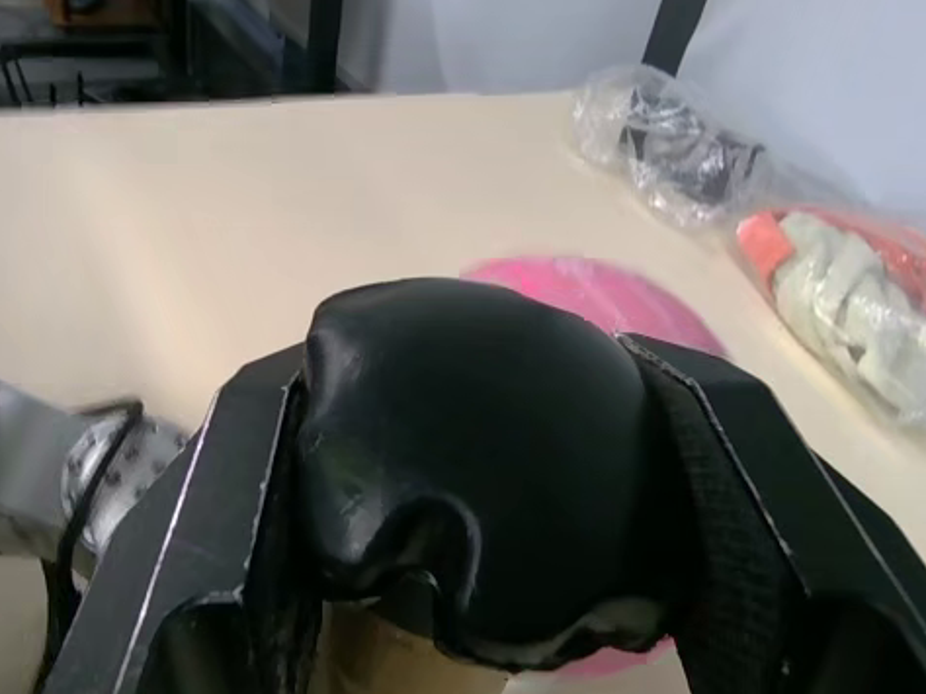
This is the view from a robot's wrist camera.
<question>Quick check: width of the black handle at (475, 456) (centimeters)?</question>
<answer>About 3.7 cm across.</answer>
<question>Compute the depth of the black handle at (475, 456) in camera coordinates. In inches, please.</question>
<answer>Approximately 2.6 in.</answer>
